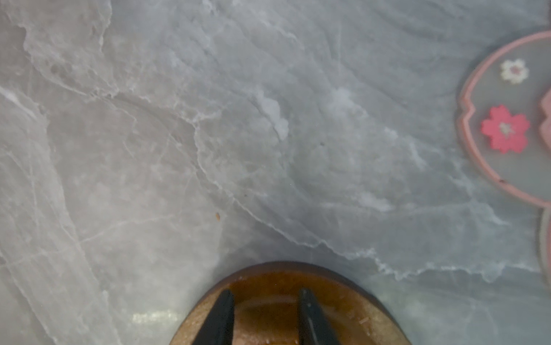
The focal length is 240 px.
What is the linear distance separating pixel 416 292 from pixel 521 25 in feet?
0.375

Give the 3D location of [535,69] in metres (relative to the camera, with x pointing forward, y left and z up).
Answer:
(0.104, -0.107, 0.040)

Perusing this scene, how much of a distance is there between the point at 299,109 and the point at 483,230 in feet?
0.293

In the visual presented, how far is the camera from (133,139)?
0.385ft

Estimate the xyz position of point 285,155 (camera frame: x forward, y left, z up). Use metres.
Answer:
(0.111, -0.004, 0.007)

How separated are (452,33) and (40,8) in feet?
0.680

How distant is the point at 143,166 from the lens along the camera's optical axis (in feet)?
0.382

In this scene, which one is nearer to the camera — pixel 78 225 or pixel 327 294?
pixel 327 294

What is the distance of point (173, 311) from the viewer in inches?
4.47

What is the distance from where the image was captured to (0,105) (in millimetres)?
123

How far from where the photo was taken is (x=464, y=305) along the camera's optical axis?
4.14 inches

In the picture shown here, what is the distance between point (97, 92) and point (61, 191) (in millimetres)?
50

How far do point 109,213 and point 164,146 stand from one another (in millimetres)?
41

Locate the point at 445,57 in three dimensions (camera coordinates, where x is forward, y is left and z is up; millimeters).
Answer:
(108, -74, 46)

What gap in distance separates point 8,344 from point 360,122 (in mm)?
198

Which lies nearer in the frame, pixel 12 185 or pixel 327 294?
pixel 327 294

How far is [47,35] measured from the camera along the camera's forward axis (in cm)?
12.3

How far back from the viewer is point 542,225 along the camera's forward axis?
103mm

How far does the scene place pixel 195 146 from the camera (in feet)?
0.377

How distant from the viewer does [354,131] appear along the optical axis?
10.9 centimetres
